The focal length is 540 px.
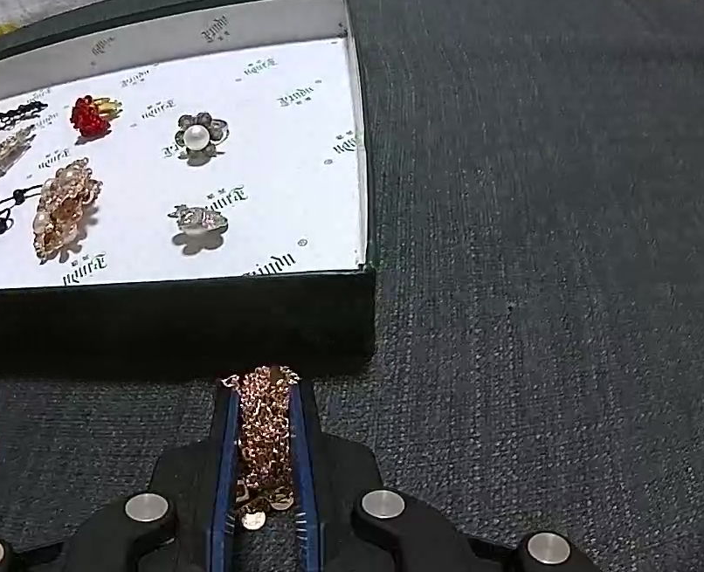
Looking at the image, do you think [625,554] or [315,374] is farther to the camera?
[315,374]

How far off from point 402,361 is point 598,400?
0.060 metres

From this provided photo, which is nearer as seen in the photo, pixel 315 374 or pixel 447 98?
pixel 315 374

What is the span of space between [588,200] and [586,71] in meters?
0.110

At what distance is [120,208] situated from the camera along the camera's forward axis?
204 mm

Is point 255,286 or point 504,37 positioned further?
point 504,37

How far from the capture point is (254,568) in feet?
0.386

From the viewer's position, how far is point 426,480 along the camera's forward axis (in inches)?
5.14

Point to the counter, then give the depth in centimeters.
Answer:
[608, 297], 16.2 centimeters

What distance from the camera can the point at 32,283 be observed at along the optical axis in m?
0.181

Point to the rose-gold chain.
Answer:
(263,428)

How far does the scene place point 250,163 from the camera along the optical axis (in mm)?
215

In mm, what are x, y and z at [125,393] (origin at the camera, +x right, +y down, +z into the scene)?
(-68, 34, 151)

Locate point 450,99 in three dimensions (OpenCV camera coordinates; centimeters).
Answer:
(4.8, -8.6, 23.9)

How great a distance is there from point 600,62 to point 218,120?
211mm

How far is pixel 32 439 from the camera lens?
0.141m

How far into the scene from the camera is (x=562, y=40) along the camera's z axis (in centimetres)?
28.0

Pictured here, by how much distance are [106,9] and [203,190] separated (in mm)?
368

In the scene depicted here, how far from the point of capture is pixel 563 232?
181mm
